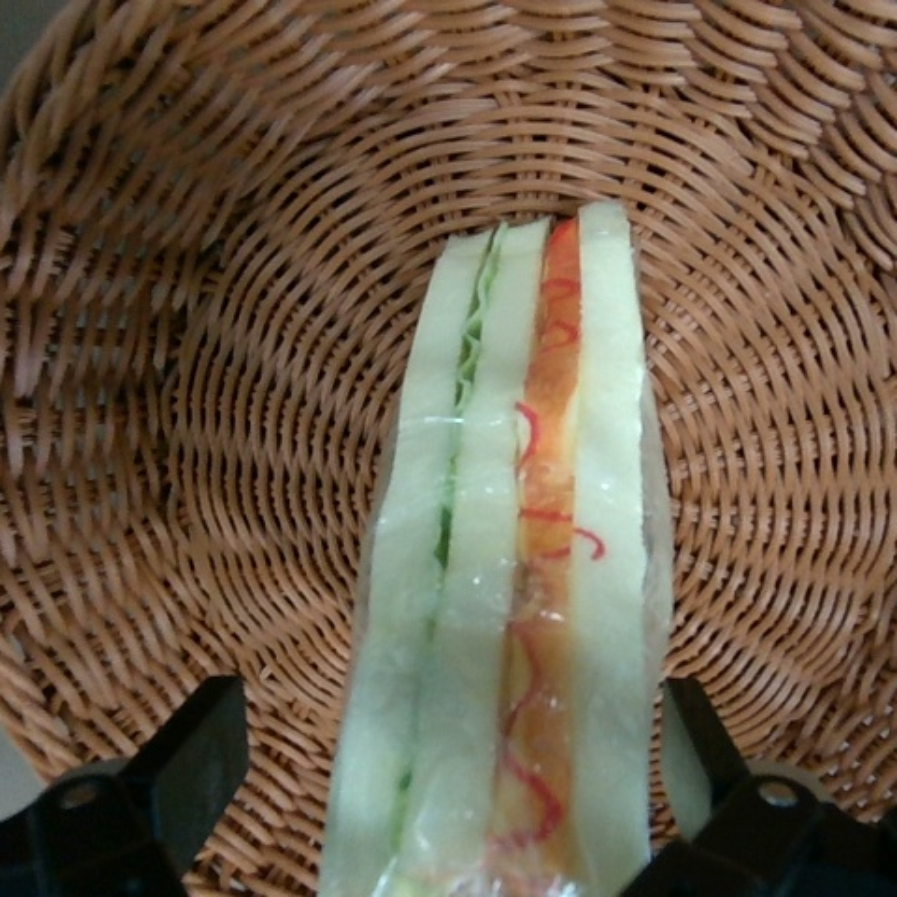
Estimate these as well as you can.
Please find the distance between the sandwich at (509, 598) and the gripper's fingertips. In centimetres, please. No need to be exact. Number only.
5
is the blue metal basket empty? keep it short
It's brown wicker, not blue metal, and not empty
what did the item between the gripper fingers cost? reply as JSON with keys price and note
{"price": null, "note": "can't tell from the photo"}
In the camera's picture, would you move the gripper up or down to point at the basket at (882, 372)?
up
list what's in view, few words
wicker basket, wrapped sandwich, black gripper fingers
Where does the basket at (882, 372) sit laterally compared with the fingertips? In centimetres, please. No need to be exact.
right: 11
